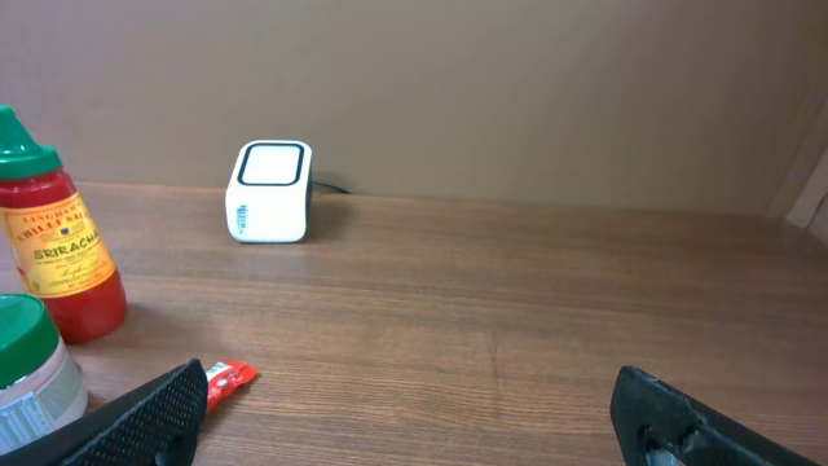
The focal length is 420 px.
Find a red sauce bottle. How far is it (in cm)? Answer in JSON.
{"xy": [67, 269], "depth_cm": 30.9}
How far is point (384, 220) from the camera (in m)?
0.558
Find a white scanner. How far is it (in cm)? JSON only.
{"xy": [268, 189], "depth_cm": 47.6}
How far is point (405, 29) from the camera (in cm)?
52.7
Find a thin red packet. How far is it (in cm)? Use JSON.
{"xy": [230, 374], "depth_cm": 30.5}
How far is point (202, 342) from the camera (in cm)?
34.5
